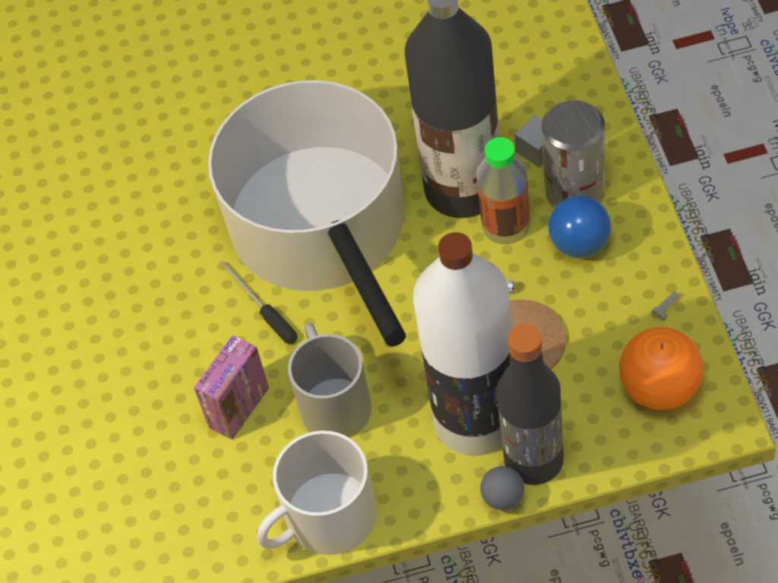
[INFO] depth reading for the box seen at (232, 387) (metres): 1.9
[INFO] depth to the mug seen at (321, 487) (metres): 1.9
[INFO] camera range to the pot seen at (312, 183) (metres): 2.1
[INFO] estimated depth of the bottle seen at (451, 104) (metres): 1.9
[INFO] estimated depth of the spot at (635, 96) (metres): 3.1
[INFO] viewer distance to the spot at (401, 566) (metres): 2.7
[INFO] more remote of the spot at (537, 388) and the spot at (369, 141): spot at (369, 141)
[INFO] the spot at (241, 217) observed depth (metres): 2.0
